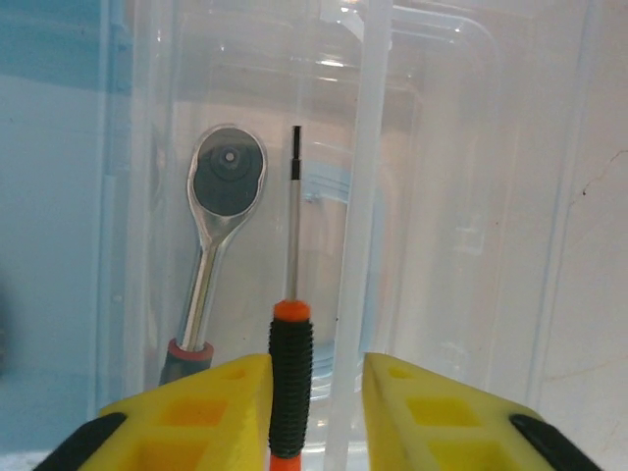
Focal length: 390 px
the black-handled screwdriver located at (291, 383) in-plane end effector correction (mm) ... 7 left / 12 down
the ratchet wrench located at (211, 255) in-plane end effector correction (mm) ... 39 left / 2 up
forward distance from the fingertips along the approach axis to the ratchet wrench located at (211, 255) (mm) ... 54
